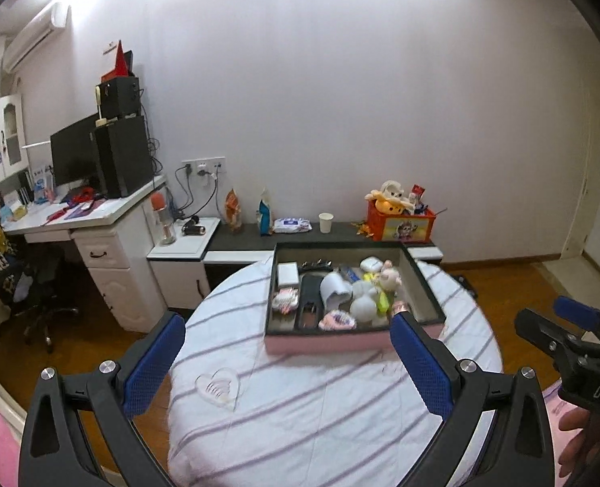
[request] ok so point (243, 177) and the yellow tube located at (380, 302), which one is further away from the camera in this shot
[reply] Point (243, 177)
[request] Kindly provide the distance between the white earbud case located at (371, 264) and point (123, 243).
[reply] About 96.4 centimeters
[request] Assess if the tray located at (323, 345) is at a larger distance from the camera than the white charger block located at (287, 274). Return a boolean.
[reply] False
[request] Please compute the straight-line distance between the black remote located at (310, 301) and the yellow tube located at (380, 302).
[reply] About 12.6 centimeters
[request] Depth-wise, which is further back, point (150, 50) or the white earbud case located at (371, 264)?
[reply] Point (150, 50)
[request] Please report how much more distance separates the camera from the orange toy box located at (401, 225) than from the white cylinder located at (334, 290).
[reply] About 76.7 centimeters
[request] How far is the black remote located at (310, 301) from where the picture was taken?
[reply] About 42.5 centimeters
[request] Report the depth value at point (348, 310).
[reply] About 41.9 centimeters
